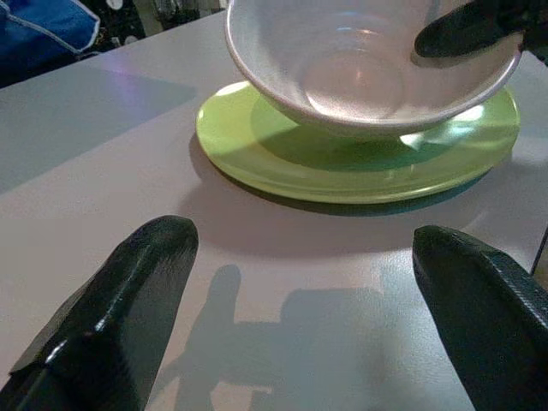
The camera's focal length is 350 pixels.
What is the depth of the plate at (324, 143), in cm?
21.0
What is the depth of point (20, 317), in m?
0.158
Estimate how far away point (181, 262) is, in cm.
8.9
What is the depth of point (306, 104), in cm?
23.7
